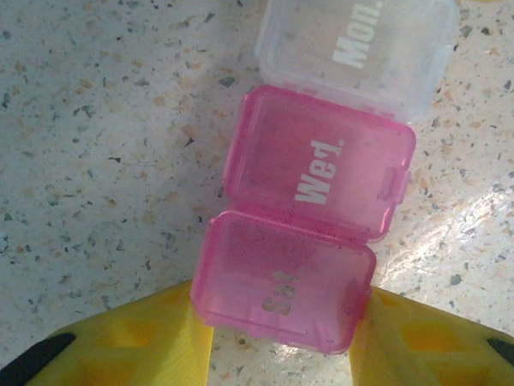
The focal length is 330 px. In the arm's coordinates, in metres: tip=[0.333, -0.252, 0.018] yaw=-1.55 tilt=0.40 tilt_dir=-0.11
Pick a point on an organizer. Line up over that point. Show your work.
Organizer: at (353, 49)
Where the gripper would land: (278, 302)
Offset right in the image: about 0.015 m
Offset up in the image: about 0.065 m
Image right, in the arm's axes = (cos(yaw), sin(yaw)) = (cos(-1.55), sin(-1.55)) = (0.021, -1.000)
Image up, in the arm's axes = (-sin(yaw), cos(yaw)) = (1.000, 0.021)
Move = offset right * image right + offset up * image up = 0.015 * (0.021, -1.000) + 0.065 * (1.000, 0.021) = (0.065, -0.014) m
New position = tip + move = (0.333, -0.252) + (0.065, -0.014) = (0.398, -0.266) m
Length of the move = sqrt(0.065^2 + (-0.014)^2) = 0.066 m
Lined up before the move (within 0.02 m)? 0.066 >= 0.02, so no
